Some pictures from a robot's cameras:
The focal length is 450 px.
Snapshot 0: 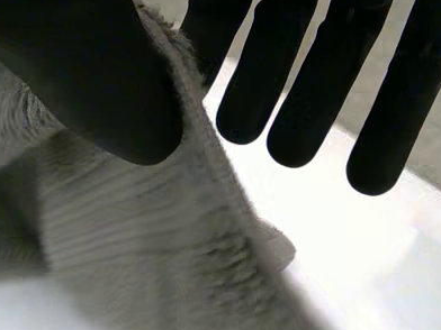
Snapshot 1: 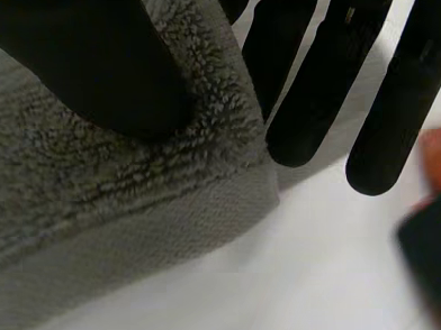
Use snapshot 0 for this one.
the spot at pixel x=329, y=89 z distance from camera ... 13 cm.
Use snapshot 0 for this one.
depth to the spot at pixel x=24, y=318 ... 25 cm.
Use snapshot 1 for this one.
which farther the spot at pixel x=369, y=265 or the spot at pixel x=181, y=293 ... The spot at pixel x=369, y=265.
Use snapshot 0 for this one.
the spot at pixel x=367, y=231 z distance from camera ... 46 cm.
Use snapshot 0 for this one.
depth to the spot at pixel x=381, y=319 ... 35 cm.
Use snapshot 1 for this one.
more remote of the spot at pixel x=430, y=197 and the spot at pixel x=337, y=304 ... The spot at pixel x=430, y=197.
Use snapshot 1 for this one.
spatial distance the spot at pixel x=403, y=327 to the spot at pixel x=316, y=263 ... 7 cm.
